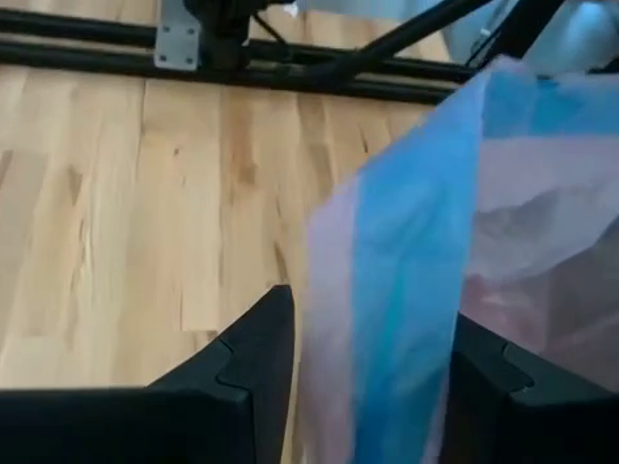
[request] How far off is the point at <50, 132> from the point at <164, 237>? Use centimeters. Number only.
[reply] 17.9
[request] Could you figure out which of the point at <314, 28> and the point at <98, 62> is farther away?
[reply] point at <314, 28>
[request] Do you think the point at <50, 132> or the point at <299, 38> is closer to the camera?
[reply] point at <50, 132>
